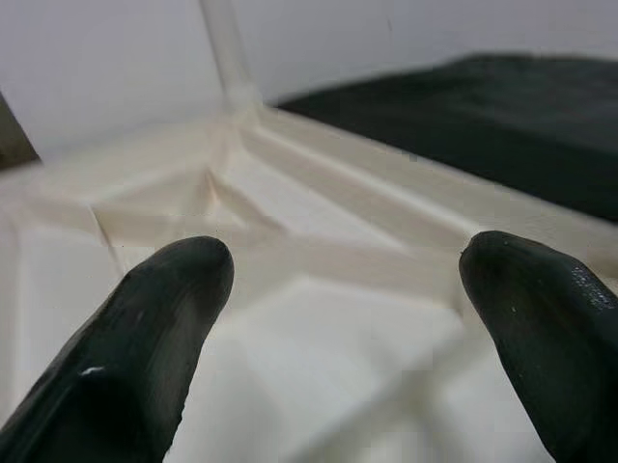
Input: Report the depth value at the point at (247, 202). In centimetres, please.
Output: 31.4 cm
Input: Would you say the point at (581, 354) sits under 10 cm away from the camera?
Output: yes
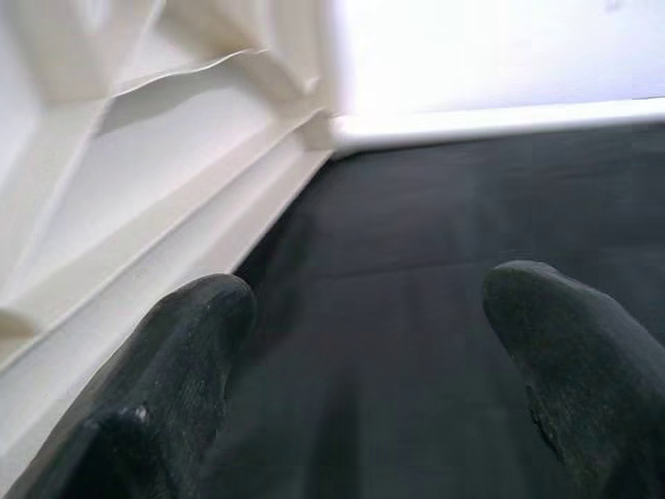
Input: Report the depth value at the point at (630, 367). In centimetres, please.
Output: 6.0 cm
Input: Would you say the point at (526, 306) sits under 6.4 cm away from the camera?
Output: no
